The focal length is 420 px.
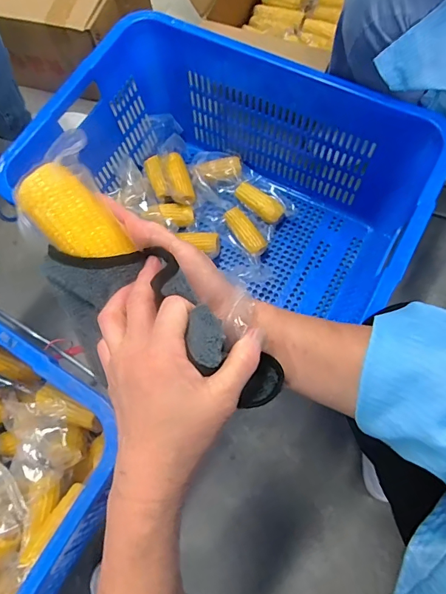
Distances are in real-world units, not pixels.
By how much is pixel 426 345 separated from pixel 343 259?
0.606 m

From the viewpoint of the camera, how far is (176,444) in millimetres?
266

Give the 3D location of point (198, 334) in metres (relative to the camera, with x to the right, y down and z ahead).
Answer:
(-0.017, 0.025, 0.285)

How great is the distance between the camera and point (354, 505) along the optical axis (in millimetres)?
735

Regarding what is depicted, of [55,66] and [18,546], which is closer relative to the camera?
[18,546]

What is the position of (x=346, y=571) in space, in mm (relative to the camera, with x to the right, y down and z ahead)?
(201, 447, 703)

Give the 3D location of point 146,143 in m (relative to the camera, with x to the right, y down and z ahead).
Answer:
(-0.169, -0.339, 0.927)

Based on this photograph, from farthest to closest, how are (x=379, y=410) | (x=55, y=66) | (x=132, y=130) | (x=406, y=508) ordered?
(x=55, y=66) → (x=132, y=130) → (x=406, y=508) → (x=379, y=410)

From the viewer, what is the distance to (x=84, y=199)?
324mm

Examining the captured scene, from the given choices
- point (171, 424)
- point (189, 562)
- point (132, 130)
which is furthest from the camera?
point (132, 130)

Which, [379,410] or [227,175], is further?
[227,175]

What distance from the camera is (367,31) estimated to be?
569mm

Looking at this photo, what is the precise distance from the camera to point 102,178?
2.868 ft

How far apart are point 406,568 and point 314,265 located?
0.586 metres

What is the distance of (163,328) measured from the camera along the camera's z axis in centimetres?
28.7

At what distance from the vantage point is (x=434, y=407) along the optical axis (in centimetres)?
28.9

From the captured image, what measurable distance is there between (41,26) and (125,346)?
92.3 cm

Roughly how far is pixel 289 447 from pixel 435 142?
562mm

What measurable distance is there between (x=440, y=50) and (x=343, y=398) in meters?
0.529

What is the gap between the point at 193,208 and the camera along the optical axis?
35.22 inches

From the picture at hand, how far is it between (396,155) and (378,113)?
8.7 centimetres

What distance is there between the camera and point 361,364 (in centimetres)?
31.6

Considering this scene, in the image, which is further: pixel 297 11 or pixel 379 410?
pixel 297 11
